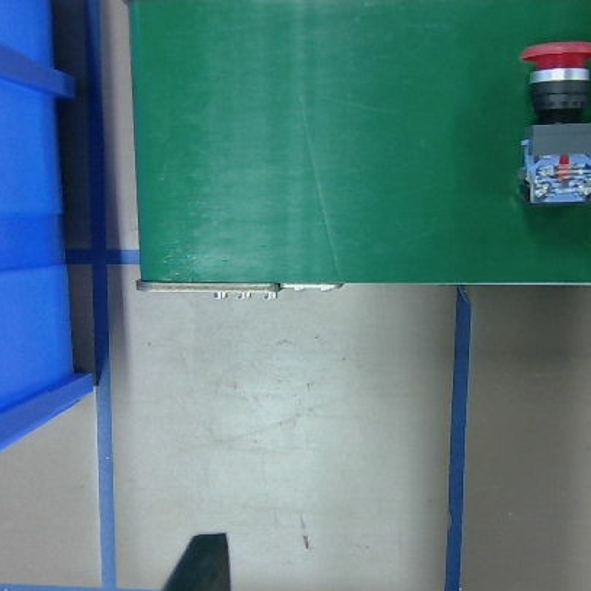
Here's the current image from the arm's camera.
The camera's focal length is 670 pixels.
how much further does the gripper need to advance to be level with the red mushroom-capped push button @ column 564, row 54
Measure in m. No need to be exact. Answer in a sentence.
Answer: Along where the gripper points, the separation between its tips and the red mushroom-capped push button @ column 564, row 54 is 0.19 m.
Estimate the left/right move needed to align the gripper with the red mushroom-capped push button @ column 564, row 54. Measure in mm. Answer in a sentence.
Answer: For the fingers to line up with the red mushroom-capped push button @ column 564, row 54, the hand should shift 71 mm right.
